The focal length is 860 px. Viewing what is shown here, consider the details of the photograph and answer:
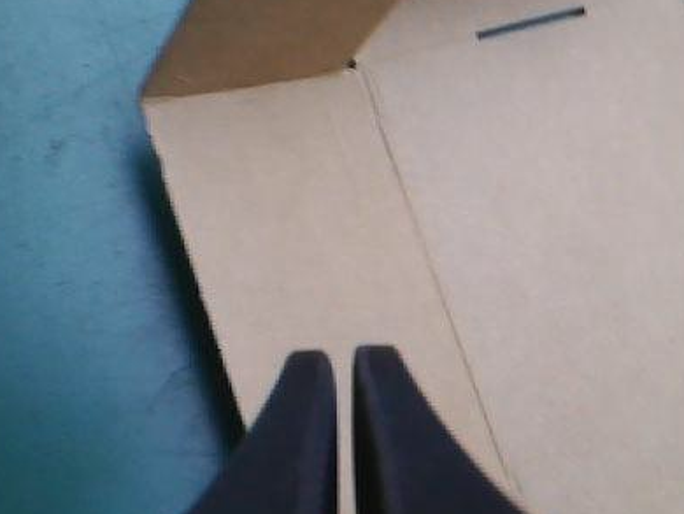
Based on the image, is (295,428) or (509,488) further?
(509,488)

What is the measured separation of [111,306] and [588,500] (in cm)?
20.1

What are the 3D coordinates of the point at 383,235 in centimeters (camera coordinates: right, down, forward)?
(1.6, -0.8, 33.8)

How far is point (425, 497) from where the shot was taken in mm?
81

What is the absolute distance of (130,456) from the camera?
0.299m

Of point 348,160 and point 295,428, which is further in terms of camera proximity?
point 348,160

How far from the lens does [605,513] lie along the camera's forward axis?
358mm

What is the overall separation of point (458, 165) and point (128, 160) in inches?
5.21

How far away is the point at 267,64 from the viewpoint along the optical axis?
31.3 cm

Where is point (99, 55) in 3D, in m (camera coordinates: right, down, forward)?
(-0.088, -0.073, 0.310)

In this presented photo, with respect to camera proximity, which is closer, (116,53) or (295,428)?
(295,428)

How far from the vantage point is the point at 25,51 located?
302 mm

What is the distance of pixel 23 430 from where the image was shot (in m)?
0.289

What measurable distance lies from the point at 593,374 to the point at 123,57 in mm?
226

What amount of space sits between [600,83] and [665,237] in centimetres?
7.4

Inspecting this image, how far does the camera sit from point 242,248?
12.42 inches

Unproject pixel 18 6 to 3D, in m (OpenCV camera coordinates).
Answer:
(-0.115, -0.089, 0.303)

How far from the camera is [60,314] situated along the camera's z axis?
297 mm

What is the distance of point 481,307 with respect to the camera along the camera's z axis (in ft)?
1.150

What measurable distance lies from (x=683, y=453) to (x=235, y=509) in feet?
1.100

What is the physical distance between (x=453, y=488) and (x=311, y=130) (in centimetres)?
26.1
